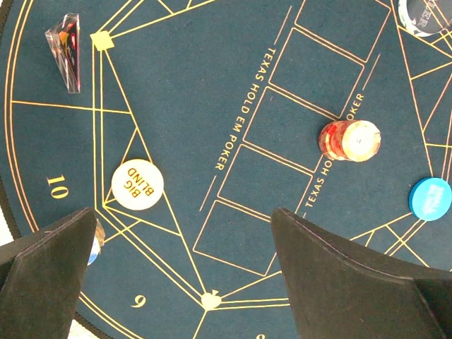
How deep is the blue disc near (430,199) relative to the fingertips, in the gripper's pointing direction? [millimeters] 115 mm
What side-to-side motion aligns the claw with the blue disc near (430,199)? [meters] right 0.276 m
